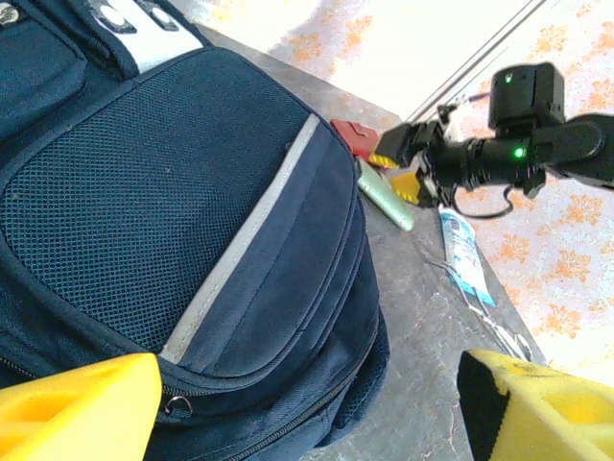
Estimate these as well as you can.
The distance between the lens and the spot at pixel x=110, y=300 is 6.3 in.
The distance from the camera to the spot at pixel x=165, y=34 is 10.7 in.
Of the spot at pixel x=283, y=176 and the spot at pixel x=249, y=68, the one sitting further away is the spot at pixel x=249, y=68.
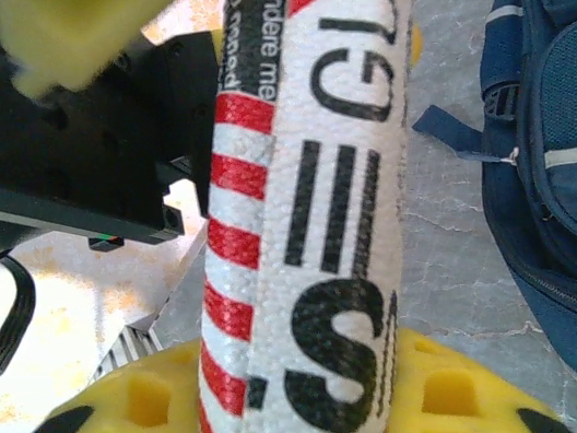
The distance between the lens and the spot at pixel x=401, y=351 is 3.2 in.
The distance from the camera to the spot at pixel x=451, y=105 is 15.9 in.
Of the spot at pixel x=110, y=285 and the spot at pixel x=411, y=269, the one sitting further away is the spot at pixel x=110, y=285.
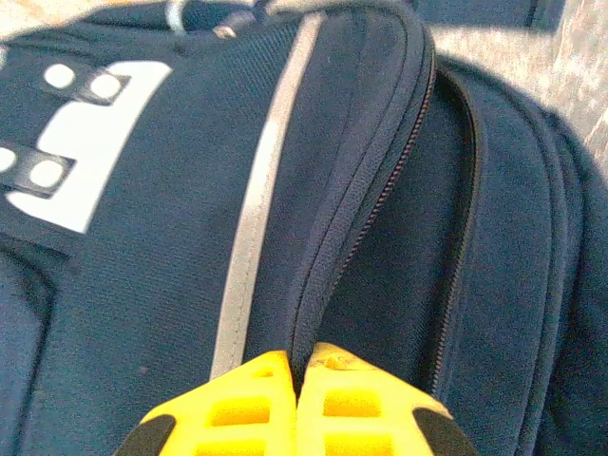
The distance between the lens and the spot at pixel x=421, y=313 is 4.9 in.
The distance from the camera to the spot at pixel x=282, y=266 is 4.9 in.
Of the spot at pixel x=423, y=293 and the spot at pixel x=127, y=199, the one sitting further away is the spot at pixel x=127, y=199.
